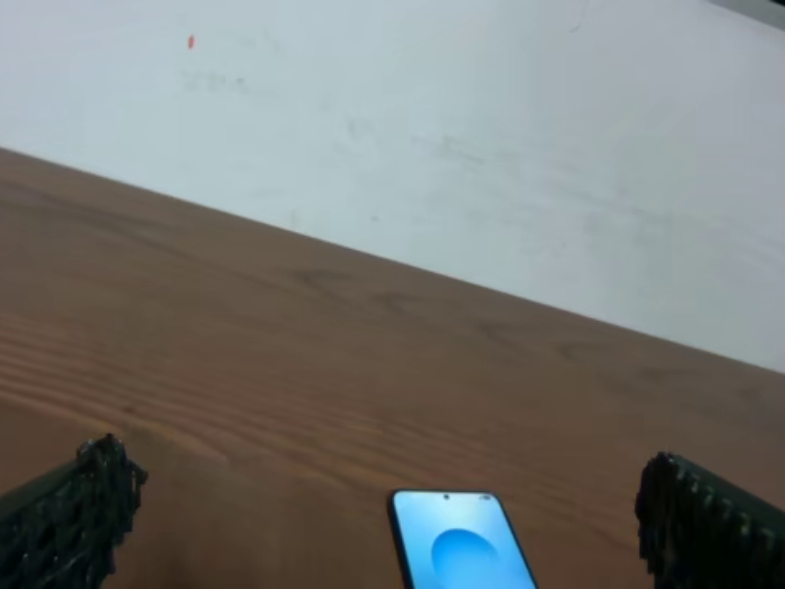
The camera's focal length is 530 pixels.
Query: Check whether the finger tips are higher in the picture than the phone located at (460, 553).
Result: Yes.
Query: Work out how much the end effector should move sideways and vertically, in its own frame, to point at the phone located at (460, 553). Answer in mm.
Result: Shift 42 mm to the right and 187 mm down.
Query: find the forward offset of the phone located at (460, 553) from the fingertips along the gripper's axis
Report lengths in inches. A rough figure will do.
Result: It's 5 in.
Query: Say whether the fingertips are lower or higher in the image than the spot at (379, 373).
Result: The fingertips are lower in the image.
